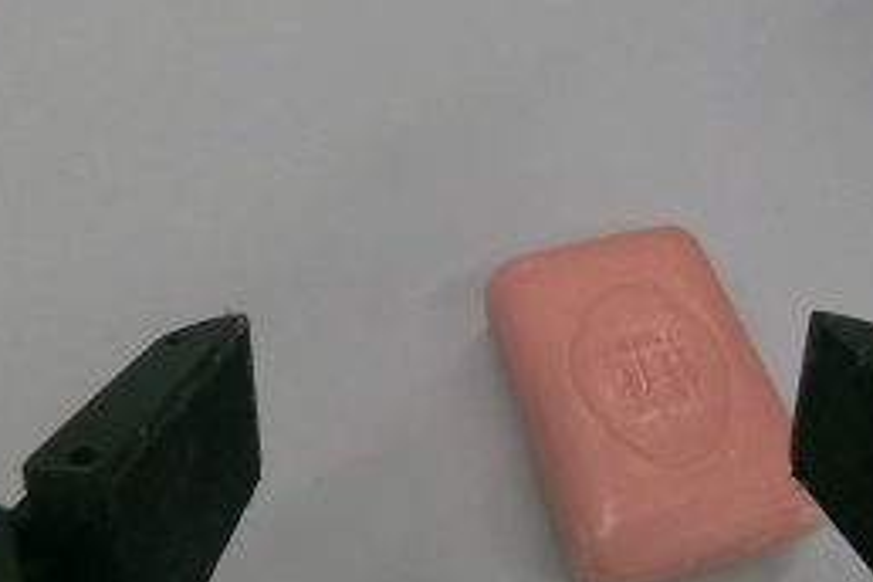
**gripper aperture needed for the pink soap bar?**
Roughly 5.1 centimeters

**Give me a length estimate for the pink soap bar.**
Roughly 7.4 centimeters

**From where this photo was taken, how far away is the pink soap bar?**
Roughly 15.2 centimeters

